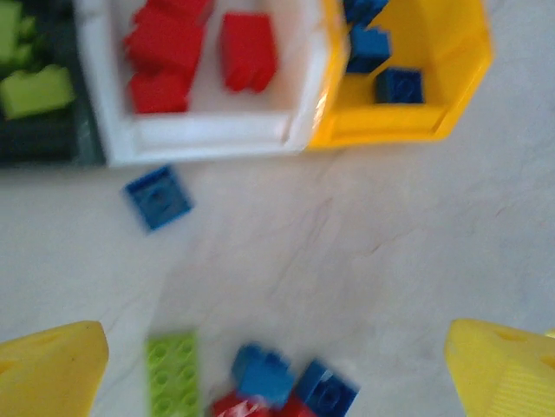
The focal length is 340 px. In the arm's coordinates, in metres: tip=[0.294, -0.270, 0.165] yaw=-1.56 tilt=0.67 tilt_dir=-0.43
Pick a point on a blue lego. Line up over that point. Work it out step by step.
Blue lego: at (159, 199)
Spot straight below the gripper: (204, 290)
Gap right in the picture ≈ -0.031 m
Gap up in the picture ≈ 0.057 m
Picture right, in the arm's axes = (cos(yaw), sin(yaw)) = (cos(-1.56), sin(-1.56)) = (0.011, -1.000)
Picture up, in the arm's axes = (-sin(yaw), cos(yaw)) = (1.000, 0.011)
Move = gap right × picture right + gap up × picture up = -0.031 × (0.011, -1.000) + 0.057 × (1.000, 0.011) = (0.057, 0.032) m
New position = tip + move = (0.294, -0.270) + (0.057, 0.032) = (0.351, -0.238) m
Distance to move = √(0.057² + 0.032²) = 0.065 m
Already lined up (within 0.02 m)? 0.065 ≥ 0.02, so no
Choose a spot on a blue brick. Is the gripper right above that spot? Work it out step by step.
Blue brick: at (397, 84)
Spot straight below the gripper: (204, 290)
Gap right in the picture ≈ 0.140 m
Gap up in the picture ≈ 0.154 m
Picture right, in the arm's axes = (cos(yaw), sin(yaw)) = (cos(-1.56), sin(-1.56)) = (0.011, -1.000)
Picture up, in the arm's axes = (-sin(yaw), cos(yaw)) = (1.000, 0.011)
Move = gap right × picture right + gap up × picture up = 0.140 × (0.011, -1.000) + 0.154 × (1.000, 0.011) = (0.156, -0.138) m
New position = tip + move = (0.294, -0.270) + (0.156, -0.138) = (0.450, -0.408) m
Distance to move = √(0.156² + (-0.138)²) = 0.208 m
Lined up (within 0.02 m)? 0.208 ≥ 0.02, so no
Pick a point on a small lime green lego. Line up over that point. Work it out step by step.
Small lime green lego: at (172, 362)
Spot straight below the gripper: (204, 290)
Gap right in the picture ≈ -0.020 m
Gap up in the picture ≈ -0.043 m
Picture right, in the arm's axes = (cos(yaw), sin(yaw)) = (cos(-1.56), sin(-1.56)) = (0.011, -1.000)
Picture up, in the arm's axes = (-sin(yaw), cos(yaw)) = (1.000, 0.011)
Move = gap right × picture right + gap up × picture up = -0.020 × (0.011, -1.000) + (-0.043) × (1.000, 0.011) = (-0.043, 0.020) m
New position = tip + move = (0.294, -0.270) + (-0.043, 0.020) = (0.251, -0.250) m
Distance to move = √((-0.043)² + 0.020²) = 0.047 m
Already lined up (within 0.02 m)? 0.047 ≥ 0.02, so no
